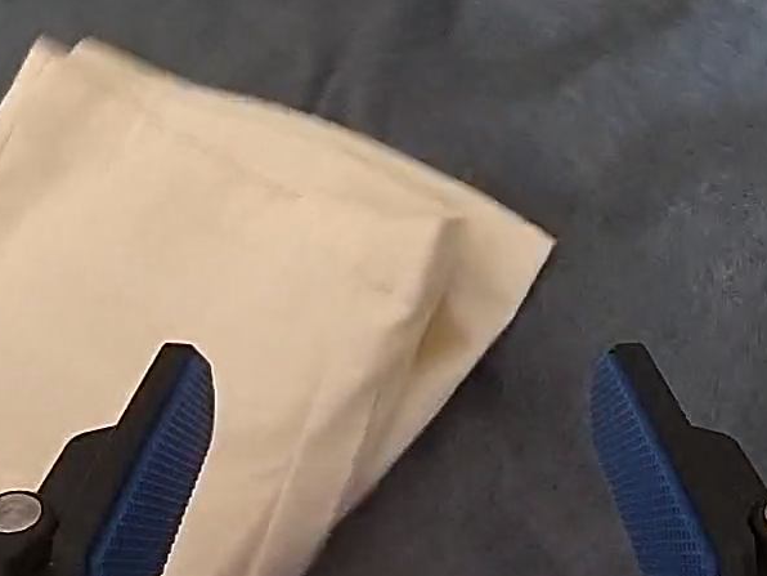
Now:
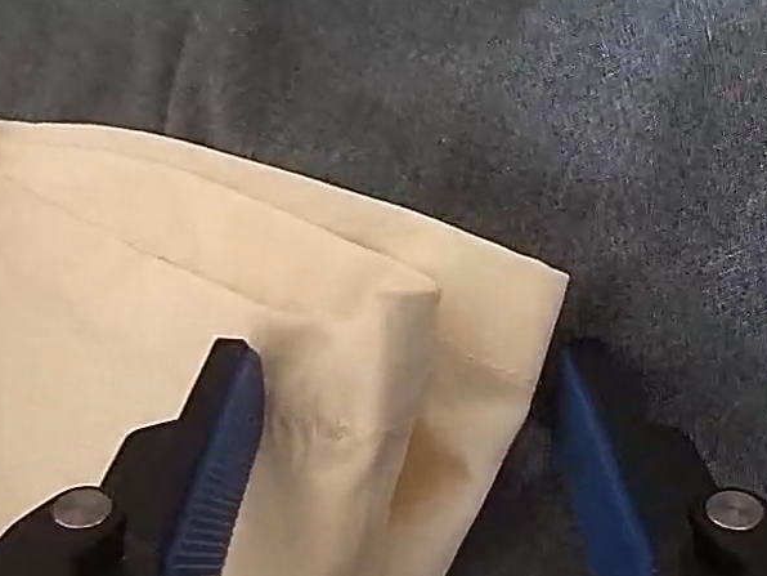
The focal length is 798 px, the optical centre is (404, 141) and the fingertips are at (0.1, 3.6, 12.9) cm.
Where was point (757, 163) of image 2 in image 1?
[677, 189]
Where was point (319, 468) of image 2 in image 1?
[364, 314]
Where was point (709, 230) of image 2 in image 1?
[643, 225]
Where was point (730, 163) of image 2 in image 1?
[662, 188]
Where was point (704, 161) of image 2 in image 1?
[646, 186]
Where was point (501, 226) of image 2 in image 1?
[524, 206]
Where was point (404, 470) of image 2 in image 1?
[428, 331]
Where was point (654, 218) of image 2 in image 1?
[610, 216]
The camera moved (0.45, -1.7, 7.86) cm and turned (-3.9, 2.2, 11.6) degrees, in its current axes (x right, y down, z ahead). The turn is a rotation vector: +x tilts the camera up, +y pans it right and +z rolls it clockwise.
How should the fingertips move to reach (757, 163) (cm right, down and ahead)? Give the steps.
In image 1: (677, 189)
Lens distortion: significant, but it mostly cancels in the depth
Without the rotation = (677, 189) rotated by (3.9, -2.2, -11.6) degrees = (642, 83)
Disparity in x = 642 − 757 = -115 px
Pixels from centre = 642 − 404 = 238 px
Depth = (focal length × move right − pixels from centre × move ahead) / disparity = (798 × 0.45 − 238 × 7.86) / (-115) = (359.1 − 1870.68) / (-115) = -1511.58 / (-115) = 13.1 cm
Right of the camera ≈ 6.2 cm
Down from the camera ≈ 0.4 cm
Offset = (right, down, depth) − fingertips = (6.2, 0.4, 13.1) − (0.1, 3.6, 12.9) = (6.1, -3.2, 0.2) cm
Is that point where the fingertips would close? no
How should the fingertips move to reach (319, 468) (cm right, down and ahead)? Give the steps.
In image 1: (364, 314)
Lens distortion: too large to triangulate
Depth by eye ≈ 11.0 cm
Right of the camera ≈ -1.2 cm
Down from the camera ≈ 4.8 cm
Offset = (right, down, depth) − fingertips = (-1.2, 4.8, 11.0) − (0.1, 3.6, 12.9) = (-1.3, 1.2, -1.9) cm
Is that point where the fingertips would close? yes
